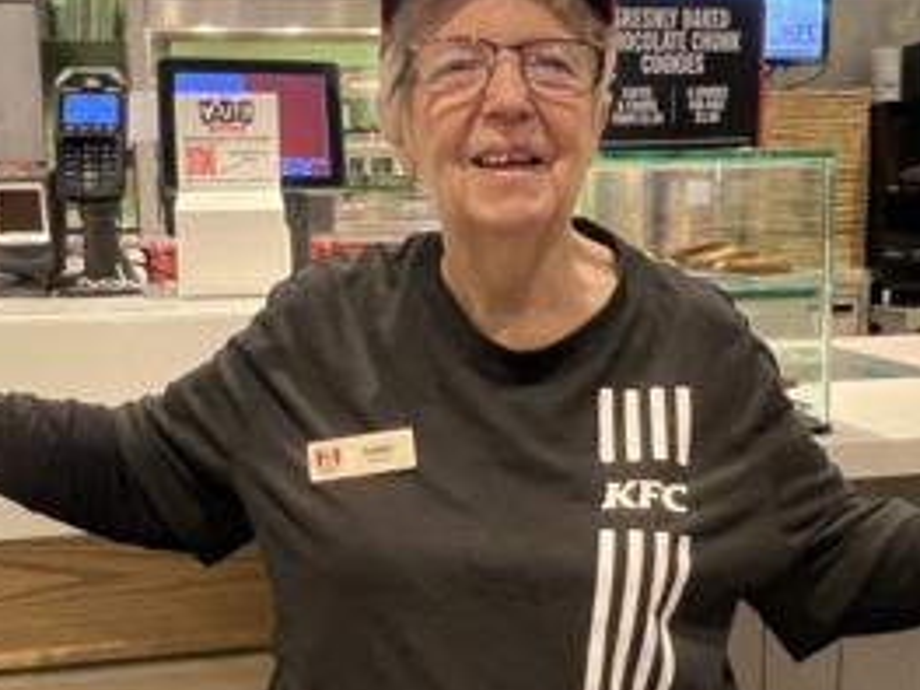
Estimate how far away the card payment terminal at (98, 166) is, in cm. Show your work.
Endpoints: (89, 67), (97, 291)
Actual size ≈ 27.5 cm
Apparent size = √((97 - 89)² + (291 - 67)²) = 224 px
Focal length ≈ 1470 px
Depth = focal length · actual size / apparent size = 1470 · 27.5 / 224 = 180.5 cm
